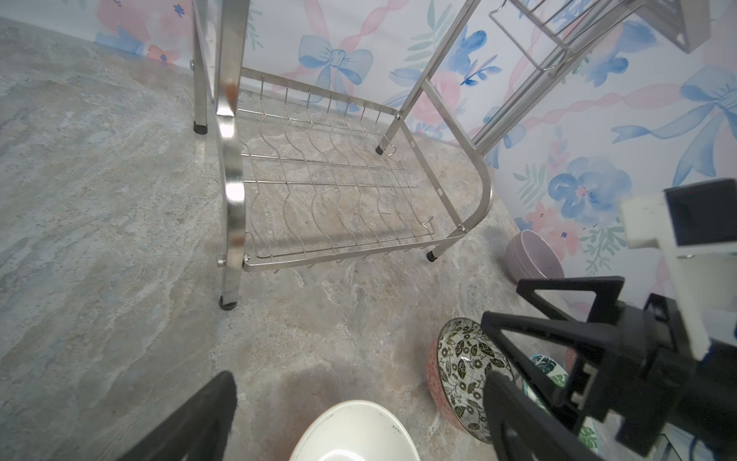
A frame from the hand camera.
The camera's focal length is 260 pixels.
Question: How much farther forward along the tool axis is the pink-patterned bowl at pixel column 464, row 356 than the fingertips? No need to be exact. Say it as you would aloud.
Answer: Seven inches.

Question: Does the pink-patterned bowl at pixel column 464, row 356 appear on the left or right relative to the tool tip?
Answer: Right.

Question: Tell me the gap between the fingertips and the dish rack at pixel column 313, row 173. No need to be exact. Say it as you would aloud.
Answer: Fourteen inches.

